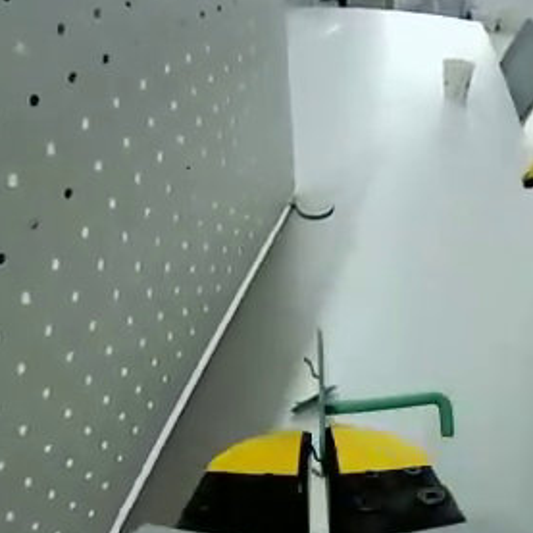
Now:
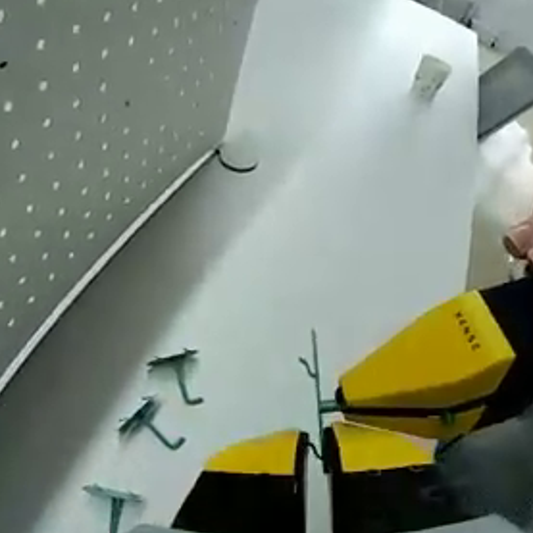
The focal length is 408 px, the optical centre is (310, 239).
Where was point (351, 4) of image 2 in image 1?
[358, 35]
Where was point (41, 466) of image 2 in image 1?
out of view
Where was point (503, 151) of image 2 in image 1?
out of view
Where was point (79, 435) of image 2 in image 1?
hidden
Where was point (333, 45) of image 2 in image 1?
[357, 81]
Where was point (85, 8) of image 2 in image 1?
[129, 120]
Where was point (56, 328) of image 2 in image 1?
[181, 424]
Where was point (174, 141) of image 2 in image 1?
[245, 220]
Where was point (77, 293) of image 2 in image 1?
[193, 387]
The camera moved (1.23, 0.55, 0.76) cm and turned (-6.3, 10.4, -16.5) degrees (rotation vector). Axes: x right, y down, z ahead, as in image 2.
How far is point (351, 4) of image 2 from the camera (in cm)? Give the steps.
Match in image 1: (358, 35)
Lens distortion: too large to triangulate
Estimated depth: about 118.2 cm
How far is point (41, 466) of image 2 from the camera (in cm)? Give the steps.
Match in image 1: out of view, so can't triangulate
Estimated depth: about 21.9 cm
